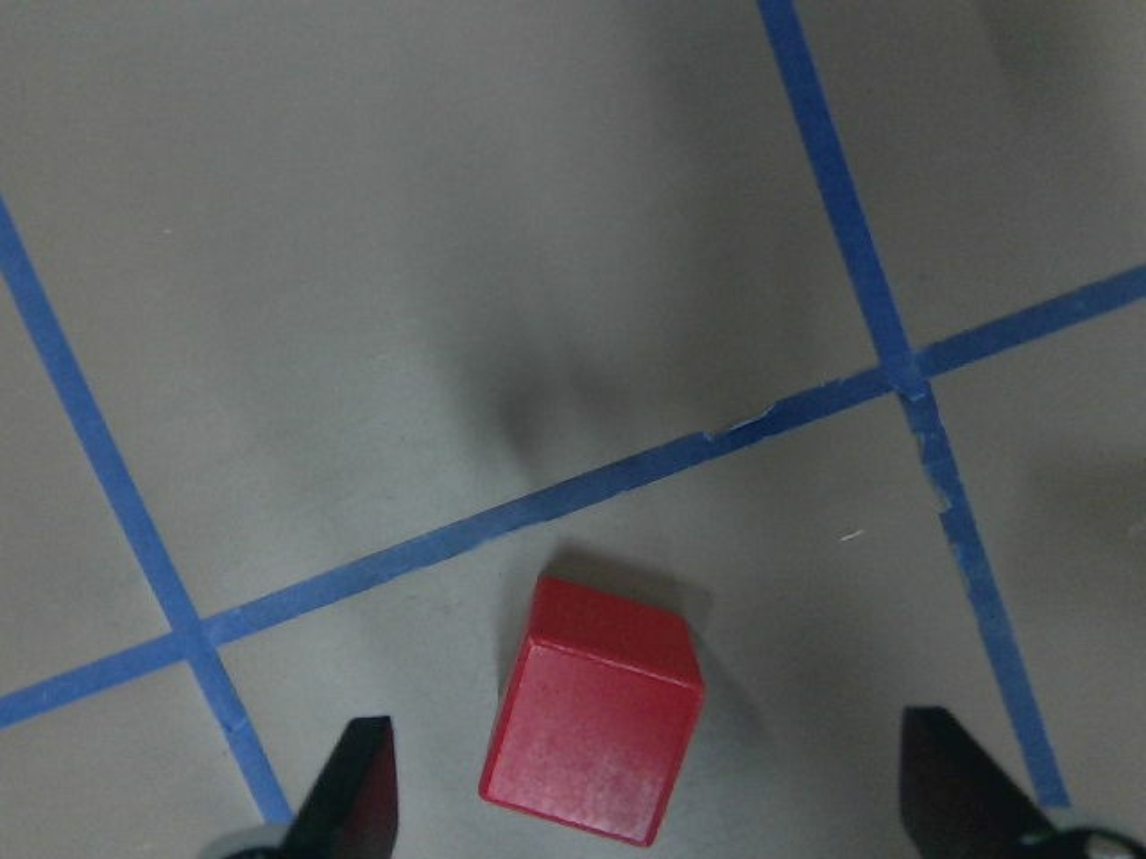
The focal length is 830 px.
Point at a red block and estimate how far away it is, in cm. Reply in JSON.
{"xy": [598, 714], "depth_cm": 21.9}
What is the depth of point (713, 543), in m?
0.26
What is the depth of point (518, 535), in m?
0.26
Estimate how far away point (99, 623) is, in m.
0.26
